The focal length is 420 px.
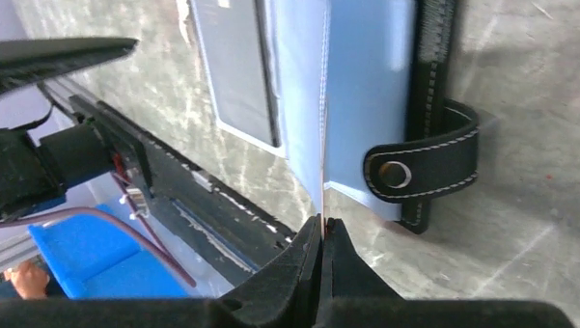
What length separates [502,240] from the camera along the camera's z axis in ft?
0.48

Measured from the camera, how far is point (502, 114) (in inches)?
4.98

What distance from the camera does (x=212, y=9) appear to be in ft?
0.70

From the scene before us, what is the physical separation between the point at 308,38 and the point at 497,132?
0.08 m

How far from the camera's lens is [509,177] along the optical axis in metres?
0.13

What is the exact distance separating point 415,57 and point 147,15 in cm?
22.9

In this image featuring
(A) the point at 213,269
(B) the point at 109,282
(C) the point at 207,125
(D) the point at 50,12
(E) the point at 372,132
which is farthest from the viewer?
(B) the point at 109,282

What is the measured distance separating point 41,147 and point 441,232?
0.44 metres

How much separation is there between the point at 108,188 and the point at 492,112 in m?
0.62

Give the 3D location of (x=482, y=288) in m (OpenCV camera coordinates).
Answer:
(0.080, 0.052, 0.165)

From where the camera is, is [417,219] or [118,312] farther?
[417,219]

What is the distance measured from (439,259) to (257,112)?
4.62 inches

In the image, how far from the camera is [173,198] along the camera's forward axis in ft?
1.45

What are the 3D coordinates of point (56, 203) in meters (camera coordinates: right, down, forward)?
(-0.250, 0.043, 0.482)

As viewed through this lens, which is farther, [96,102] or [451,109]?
[96,102]

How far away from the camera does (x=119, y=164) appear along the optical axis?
50.8cm

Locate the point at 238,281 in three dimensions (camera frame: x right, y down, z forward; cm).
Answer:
(-4.5, 10.6, 38.4)

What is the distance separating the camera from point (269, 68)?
0.20 m

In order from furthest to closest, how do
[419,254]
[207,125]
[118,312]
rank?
[207,125] > [419,254] > [118,312]

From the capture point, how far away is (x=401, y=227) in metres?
0.19

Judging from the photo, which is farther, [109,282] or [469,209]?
[109,282]

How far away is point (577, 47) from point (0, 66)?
0.545 ft

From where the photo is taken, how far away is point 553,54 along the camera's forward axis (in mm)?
108
